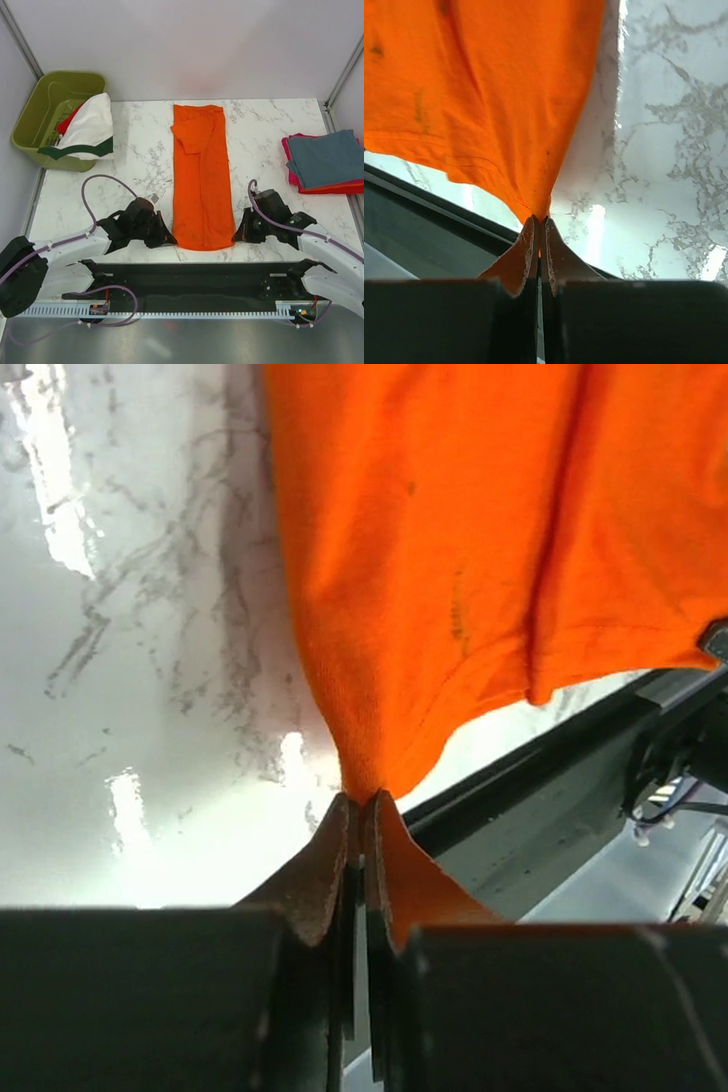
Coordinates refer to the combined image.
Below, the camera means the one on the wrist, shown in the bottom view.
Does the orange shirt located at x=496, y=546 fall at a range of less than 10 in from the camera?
yes
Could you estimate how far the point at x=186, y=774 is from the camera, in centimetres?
14.7
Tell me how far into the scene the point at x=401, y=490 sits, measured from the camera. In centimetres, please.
14.4
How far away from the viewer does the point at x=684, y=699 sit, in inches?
15.6
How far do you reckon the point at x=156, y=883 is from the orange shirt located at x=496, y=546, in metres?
0.139
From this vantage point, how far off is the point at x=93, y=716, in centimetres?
12.3
